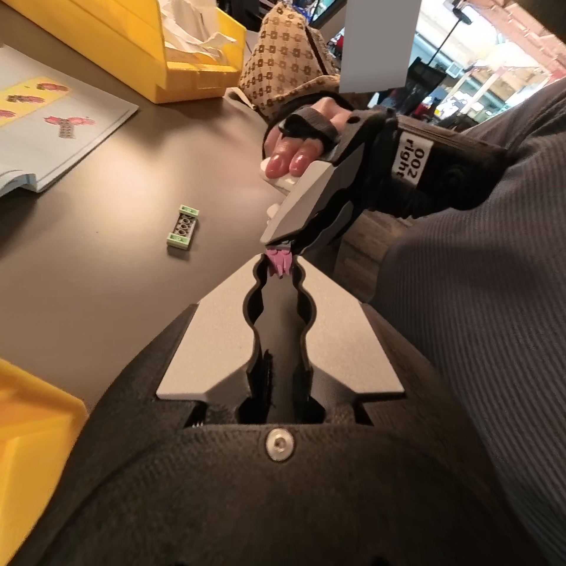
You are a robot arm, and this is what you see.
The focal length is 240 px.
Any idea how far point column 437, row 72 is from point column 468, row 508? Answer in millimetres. 2358
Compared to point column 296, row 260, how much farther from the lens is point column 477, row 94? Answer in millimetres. 4059
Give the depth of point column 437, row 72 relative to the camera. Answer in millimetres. 1600
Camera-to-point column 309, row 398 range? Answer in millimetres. 171
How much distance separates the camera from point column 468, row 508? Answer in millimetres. 42
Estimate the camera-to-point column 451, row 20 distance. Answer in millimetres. 3896
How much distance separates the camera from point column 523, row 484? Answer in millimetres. 124
